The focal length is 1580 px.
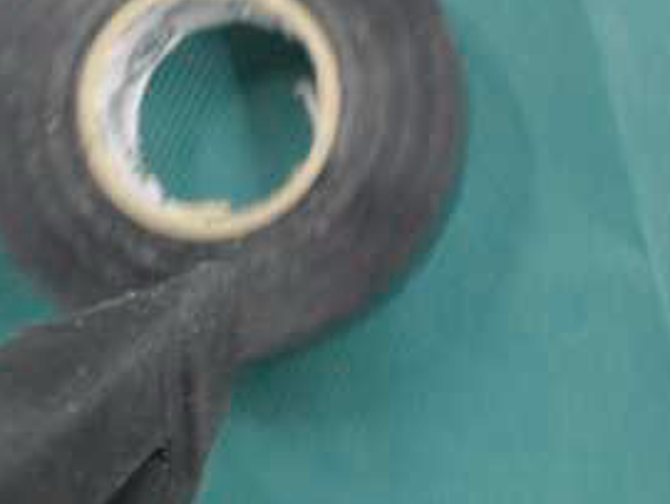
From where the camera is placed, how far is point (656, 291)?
0.735 feet

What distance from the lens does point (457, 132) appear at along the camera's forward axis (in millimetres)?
212

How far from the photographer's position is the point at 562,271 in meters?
0.226

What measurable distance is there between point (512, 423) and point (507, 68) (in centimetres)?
5.2

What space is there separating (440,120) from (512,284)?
3.0cm

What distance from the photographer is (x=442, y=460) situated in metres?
0.226

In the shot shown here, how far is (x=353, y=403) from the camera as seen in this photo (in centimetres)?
22.9

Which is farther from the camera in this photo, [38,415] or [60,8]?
[60,8]

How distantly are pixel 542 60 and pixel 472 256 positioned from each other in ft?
0.100

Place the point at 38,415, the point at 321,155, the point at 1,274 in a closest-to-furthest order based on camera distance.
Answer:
the point at 38,415, the point at 321,155, the point at 1,274

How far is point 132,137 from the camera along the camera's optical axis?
0.755 feet

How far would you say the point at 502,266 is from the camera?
0.227 m

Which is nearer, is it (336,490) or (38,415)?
(38,415)

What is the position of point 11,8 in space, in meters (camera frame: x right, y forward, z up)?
(-0.045, 0.221, 0.034)

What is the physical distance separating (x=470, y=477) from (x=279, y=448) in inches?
1.10

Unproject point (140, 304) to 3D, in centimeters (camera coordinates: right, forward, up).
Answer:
(-1.8, 15.0, -0.5)

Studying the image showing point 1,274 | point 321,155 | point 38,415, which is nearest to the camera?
point 38,415

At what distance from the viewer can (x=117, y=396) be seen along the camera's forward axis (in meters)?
0.133

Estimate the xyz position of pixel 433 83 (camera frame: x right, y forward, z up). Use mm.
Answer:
(13, 212, 23)

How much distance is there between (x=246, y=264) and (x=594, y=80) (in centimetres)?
5.8

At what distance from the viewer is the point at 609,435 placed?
22.3 centimetres

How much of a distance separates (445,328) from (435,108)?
0.035 meters

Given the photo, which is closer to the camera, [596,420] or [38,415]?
[38,415]
